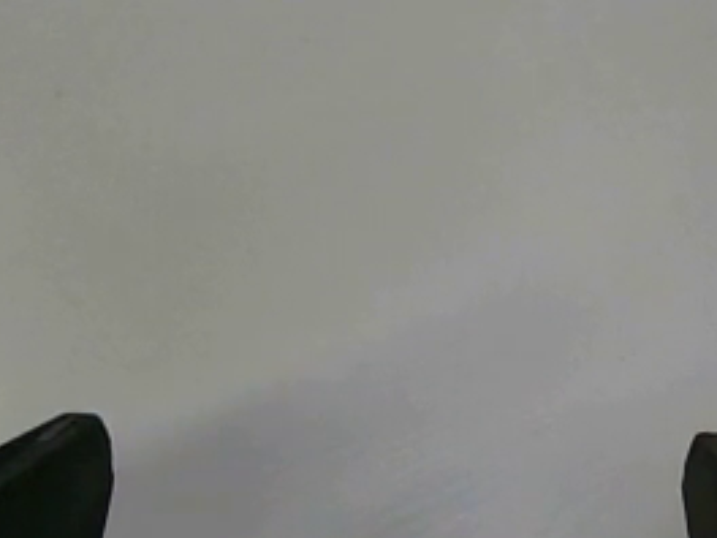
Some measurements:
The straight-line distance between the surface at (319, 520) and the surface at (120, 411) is 2.6 inches.
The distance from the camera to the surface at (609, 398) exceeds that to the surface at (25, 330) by 2.5 inches.
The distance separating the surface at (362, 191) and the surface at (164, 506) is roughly 4.5 inches.
